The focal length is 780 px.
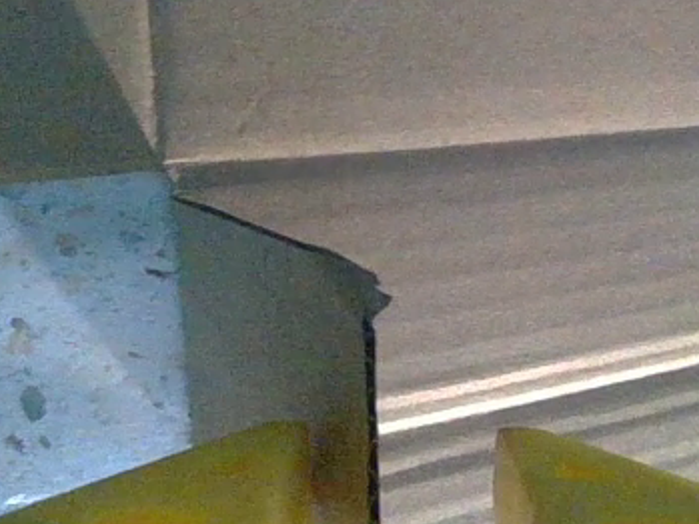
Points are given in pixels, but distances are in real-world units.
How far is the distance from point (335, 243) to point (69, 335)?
0.141 feet

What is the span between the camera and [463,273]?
0.457 ft

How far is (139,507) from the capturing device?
0.243 ft

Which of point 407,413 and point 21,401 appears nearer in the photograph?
point 21,401

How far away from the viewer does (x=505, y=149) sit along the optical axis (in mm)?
135

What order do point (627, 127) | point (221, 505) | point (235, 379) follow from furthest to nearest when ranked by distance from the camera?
1. point (627, 127)
2. point (235, 379)
3. point (221, 505)

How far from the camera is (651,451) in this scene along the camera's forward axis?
16.7 cm

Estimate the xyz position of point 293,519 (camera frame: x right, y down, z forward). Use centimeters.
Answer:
(-0.6, 2.7, 8.5)

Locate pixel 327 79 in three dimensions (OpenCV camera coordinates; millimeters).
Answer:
(-3, -29, 121)

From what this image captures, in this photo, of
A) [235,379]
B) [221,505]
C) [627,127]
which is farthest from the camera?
[627,127]

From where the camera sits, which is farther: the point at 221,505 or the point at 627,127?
the point at 627,127

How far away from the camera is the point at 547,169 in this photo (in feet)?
0.45

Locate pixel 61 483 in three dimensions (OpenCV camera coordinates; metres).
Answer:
(-0.045, 0.034, 0.127)

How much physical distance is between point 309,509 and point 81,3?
2.92 inches

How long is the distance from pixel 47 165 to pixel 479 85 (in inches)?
2.73

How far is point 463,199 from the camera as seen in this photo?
13.5cm

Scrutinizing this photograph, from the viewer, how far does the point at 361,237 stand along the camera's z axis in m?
0.13

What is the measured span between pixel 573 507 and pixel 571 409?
0.09 m

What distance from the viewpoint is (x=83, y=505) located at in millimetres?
74

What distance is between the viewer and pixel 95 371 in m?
0.12

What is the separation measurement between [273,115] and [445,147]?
0.03 meters

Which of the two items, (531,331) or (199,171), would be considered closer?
(199,171)
